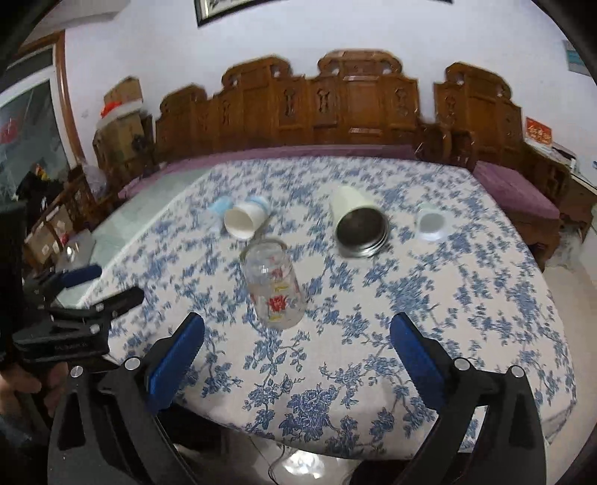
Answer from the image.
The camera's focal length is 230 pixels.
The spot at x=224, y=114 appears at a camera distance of 140 cm.
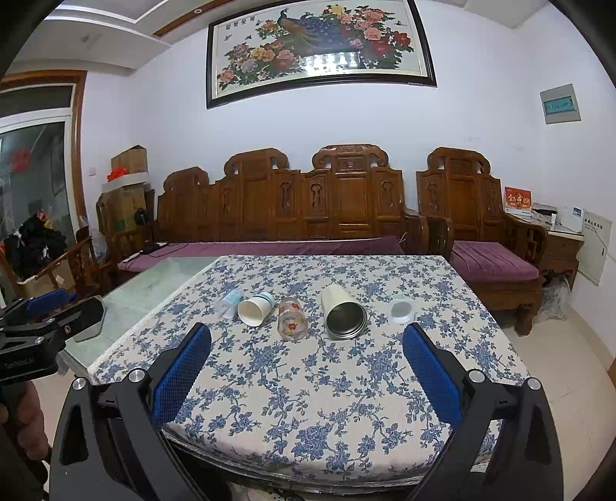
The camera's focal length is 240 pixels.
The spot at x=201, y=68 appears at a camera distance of 144 cm.
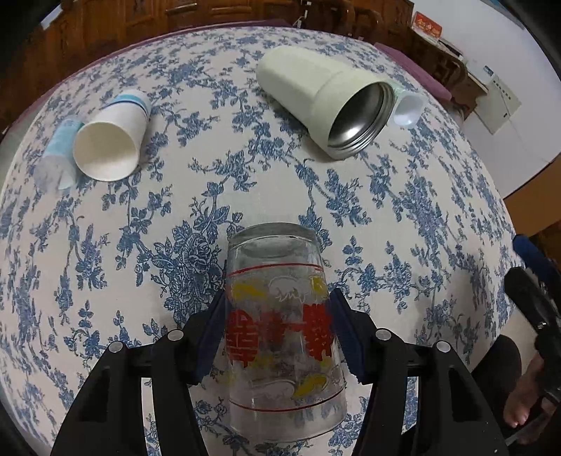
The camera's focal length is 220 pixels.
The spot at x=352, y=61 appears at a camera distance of 32 cm.
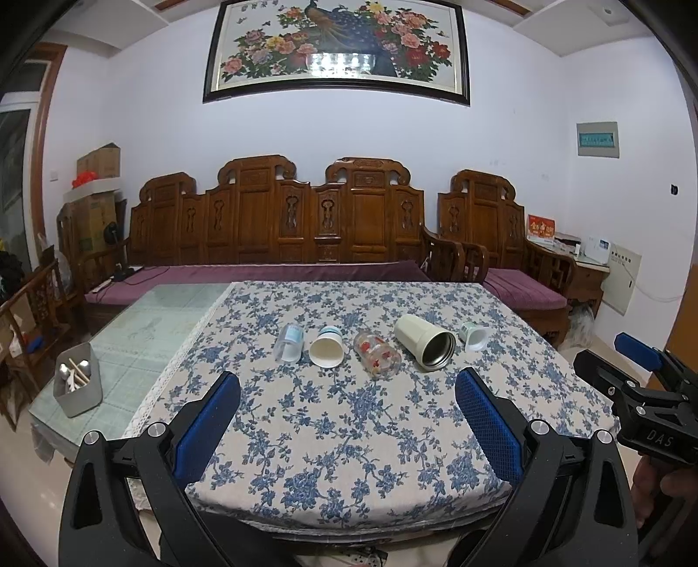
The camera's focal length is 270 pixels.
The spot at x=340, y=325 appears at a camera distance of 70 cm.
